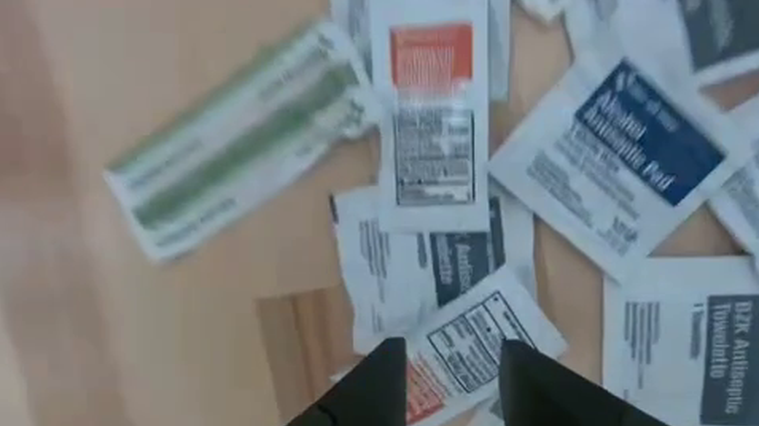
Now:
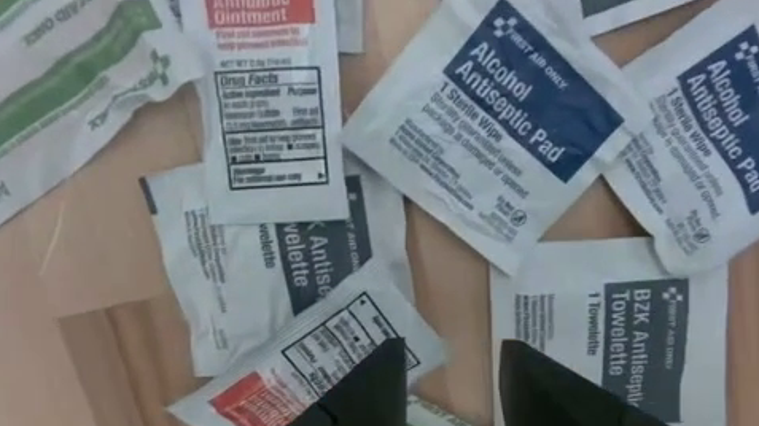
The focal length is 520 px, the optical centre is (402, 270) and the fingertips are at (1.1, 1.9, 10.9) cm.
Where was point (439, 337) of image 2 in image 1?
[559, 333]
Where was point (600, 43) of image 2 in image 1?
[708, 93]
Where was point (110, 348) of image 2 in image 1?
[290, 327]
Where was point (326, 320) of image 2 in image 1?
[465, 312]
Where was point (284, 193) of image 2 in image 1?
[438, 209]
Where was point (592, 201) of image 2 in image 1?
[698, 223]
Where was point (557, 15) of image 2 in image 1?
[670, 70]
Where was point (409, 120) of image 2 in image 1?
[543, 153]
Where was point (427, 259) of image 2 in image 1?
[550, 267]
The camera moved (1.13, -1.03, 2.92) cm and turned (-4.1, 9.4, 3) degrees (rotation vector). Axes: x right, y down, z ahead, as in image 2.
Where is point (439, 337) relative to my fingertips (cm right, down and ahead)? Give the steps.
Same point in image 1: (559, 333)
Lens distortion: small
Without the rotation = (559, 333) rotated by (4.1, -9.4, -3) degrees = (471, 288)
Disparity in y = 288 - 337 = -49 px
Pixels from centre = 288 - 270 = 18 px
Depth = (focal length · move down - pixels from centre · move ahead) / disparity = (520 · (-1.03) - 18 · 2.92) / (-49) = (-535.6 - 52.56) / (-49) = -588.16 / (-49) = 12.0 cm
Right of the camera = (x - centre x) · depth / focal length = (439 - 402) · 12.0 / 520 = 0.9 cm
Down from the camera = (y - centre y) · depth / focal length = (337 - 270) · 12.0 / 520 = 1.5 cm
Offset = (right, down, depth) - fingertips = (0.9, 1.5, 12.0) - (1.1, 1.9, 10.9) = (-0.2, -0.4, 1.1) cm
Would the fingertips close on that exact spot? maybe
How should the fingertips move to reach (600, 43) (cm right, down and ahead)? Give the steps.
Same point in image 1: (708, 93)
Lens distortion: small, but the parallax is too slight for a reliable depth
Estimated depth ≈ 10.9 cm
Right of the camera = (x - centre x) · depth / focal length = (600 - 402) · 10.9 / 520 = 4.2 cm
Down from the camera = (y - centre y) · depth / focal length = (43 - 270) · 10.9 / 520 = -4.8 cm
Offset = (right, down, depth) - fingertips = (4.2, -4.8, 10.9) - (1.1, 1.9, 10.9) = (3.1, -6.7, 0.0) cm
Would the fingertips close on that exact spot? no
